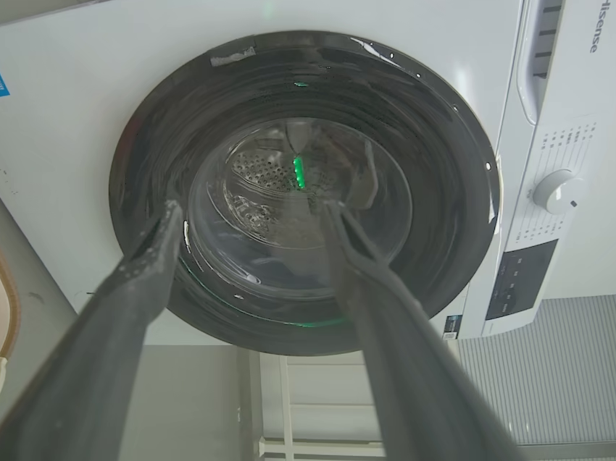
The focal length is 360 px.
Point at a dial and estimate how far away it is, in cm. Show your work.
Pixel: (561, 188)
Edge pixels: (547, 211), (571, 173)
Apparent size = √((571 - 547)² + (211 - 173)²) = 45 px
Physical size ≈ 5.7 cm
Depth = focal length × physical size / apparent size = 360 × 5.7 / 45 = 45.6 cm
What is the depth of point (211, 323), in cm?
57.9
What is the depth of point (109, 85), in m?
0.427
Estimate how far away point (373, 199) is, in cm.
49.0
